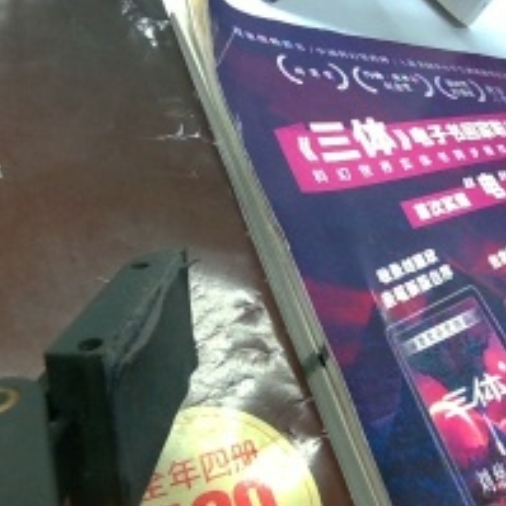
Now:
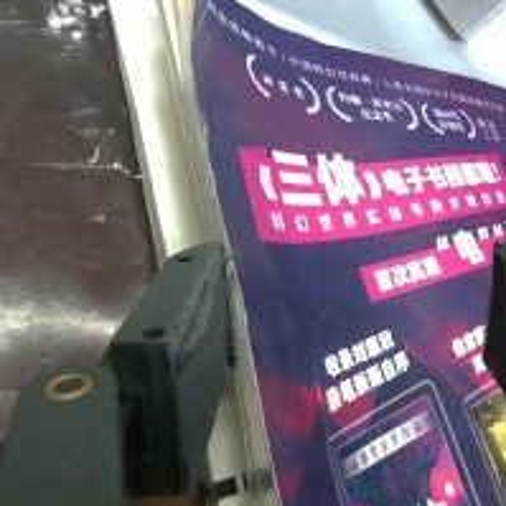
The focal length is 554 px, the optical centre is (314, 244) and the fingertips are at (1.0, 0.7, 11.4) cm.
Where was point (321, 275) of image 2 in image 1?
[366, 210]
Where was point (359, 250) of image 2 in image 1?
[398, 189]
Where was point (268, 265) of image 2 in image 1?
[313, 209]
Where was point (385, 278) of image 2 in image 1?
[423, 210]
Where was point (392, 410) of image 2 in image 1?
[443, 307]
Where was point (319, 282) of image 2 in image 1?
[364, 215]
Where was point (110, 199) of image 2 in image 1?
[197, 160]
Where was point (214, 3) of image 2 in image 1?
[239, 26]
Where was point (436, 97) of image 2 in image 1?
[446, 71]
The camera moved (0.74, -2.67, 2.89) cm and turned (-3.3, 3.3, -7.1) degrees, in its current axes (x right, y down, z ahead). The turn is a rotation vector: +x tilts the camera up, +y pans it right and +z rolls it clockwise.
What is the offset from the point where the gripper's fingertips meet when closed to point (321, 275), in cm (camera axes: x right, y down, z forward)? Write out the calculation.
Match in image 1: (366, 210)
Lens distortion: small
Corrected for the turn = (366, 210) rotated by (3.3, -3.3, 7.1) degrees = (340, 183)
Shift in y = 183 - 275 = -92 px
Pixels from centre = 183 - 244 = -61 px
Depth = (focal length · move down - pixels from centre · move ahead) / shift = (554 · (-2.67) - (-61) · 2.89) / (-92) = (-1479.18 - (-176.29)) / (-92) = -1302.89 / (-92) = 14.2 cm
Right of the camera = (x - centre x) · depth / focal length = (321 - 314) · 14.2 / 554 = 0.2 cm
Down from the camera = (y - centre y) · depth / focal length = (275 - 244) · 14.2 / 554 = 0.8 cm
Offset = (right, down, depth) - fingertips = (0.2, 0.8, 14.2) - (1.0, 0.7, 11.4) = (-0.8, 0.1, 2.8) cm
Would the fingertips close on that exact spot? no
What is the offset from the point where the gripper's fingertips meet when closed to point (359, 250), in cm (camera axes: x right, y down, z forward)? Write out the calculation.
Match in image 1: (398, 189)
Lens distortion: small
Corrected for the turn = (398, 189) rotated by (3.3, -3.3, 7.1) degrees = (374, 166)
Shift in y = 166 - 250 = -84 px
Pixels from centre = 166 - 244 = -78 px
Depth = (focal length · move down - pixels from centre · move ahead) / shift = (554 · (-2.67) - (-78) · 2.89) / (-84) = (-1479.18 - (-225.42)) / (-84) = -1253.76 / (-84) = 14.9 cm
Right of the camera = (x - centre x) · depth / focal length = (359 - 314) · 14.9 / 554 = 1.2 cm
Down from the camera = (y - centre y) · depth / focal length = (250 - 244) · 14.9 / 554 = 0.2 cm
Offset = (right, down, depth) - fingertips = (1.2, 0.2, 14.9) - (1.0, 0.7, 11.4) = (0.2, -0.5, 3.5) cm
Would the fingertips close on that exact spot? no
